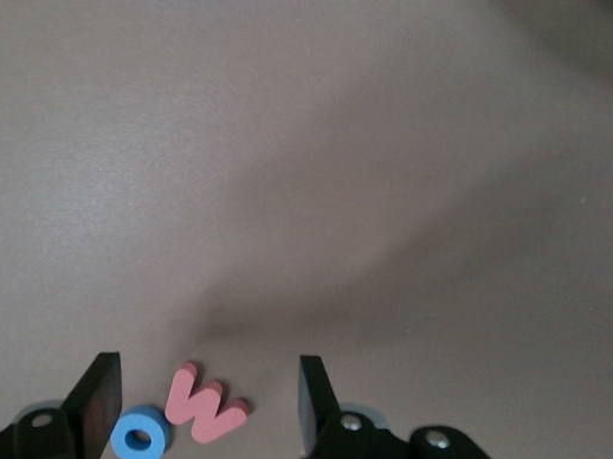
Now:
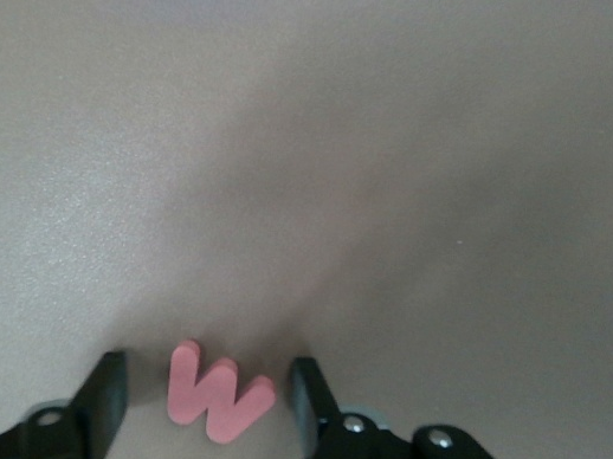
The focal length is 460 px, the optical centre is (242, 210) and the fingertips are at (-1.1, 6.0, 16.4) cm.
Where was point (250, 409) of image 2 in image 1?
[226, 423]
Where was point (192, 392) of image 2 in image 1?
[185, 403]
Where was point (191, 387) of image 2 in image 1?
[185, 399]
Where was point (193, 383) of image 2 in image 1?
[187, 396]
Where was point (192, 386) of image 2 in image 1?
[186, 398]
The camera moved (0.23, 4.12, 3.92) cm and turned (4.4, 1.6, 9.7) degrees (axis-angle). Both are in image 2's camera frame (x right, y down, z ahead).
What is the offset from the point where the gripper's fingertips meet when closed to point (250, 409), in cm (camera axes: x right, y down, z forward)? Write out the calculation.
Same point in image 1: (226, 423)
Lens distortion: small
With the camera's turn undone = (226, 423) rotated by (-4.4, -1.6, -9.7) degrees = (253, 468)
Disparity in y = 468 - 409 = 59 px
Pixels from centre = 468 - 210 = 258 px
Depth = (focal length * move down - pixels from centre * move ahead) / disparity = (460 * 4.12 - 258 * 3.92) / 59 = (1895.2 - 1011.36) / 59 = 883.84 / 59 = 15.0 cm
Right of the camera = (x - centre x) * depth / focal length = (250 - 242) * 15.0 / 460 = 0.3 cm
Down from the camera = (y - centre y) * depth / focal length = (409 - 210) * 15.0 / 460 = 6.5 cm
From the fingertips = (right, down, depth) - fingertips = (0.3, 6.5, 15.0) - (-1.1, 6.0, 16.4) = (1.4, 0.5, -1.4) cm
Between the fingers? yes
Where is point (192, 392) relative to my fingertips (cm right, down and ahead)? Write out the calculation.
Same point in image 1: (185, 403)
Lens distortion: small
With the camera's turn undone = (185, 403) rotated by (-4.4, -1.6, -9.7) degrees = (207, 455)
Disparity in y = 455 - 392 = 63 px
Pixels from centre = 455 - 210 = 245 px
Depth = (focal length * move down - pixels from centre * move ahead) / disparity = (460 * 4.12 - 245 * 3.92) / 63 = (1895.2 - 960.4) / 63 = 934.8 / 63 = 14.8 cm
Right of the camera = (x - centre x) * depth / focal length = (192 - 242) * 14.8 / 460 = -1.6 cm
Down from the camera = (y - centre y) * depth / focal length = (392 - 210) * 14.8 / 460 = 5.9 cm
From the fingertips = (right, down, depth) - fingertips = (-1.6, 5.9, 14.8) - (-1.1, 6.0, 16.4) = (-0.5, -0.1, -1.6) cm
Between the fingers? yes
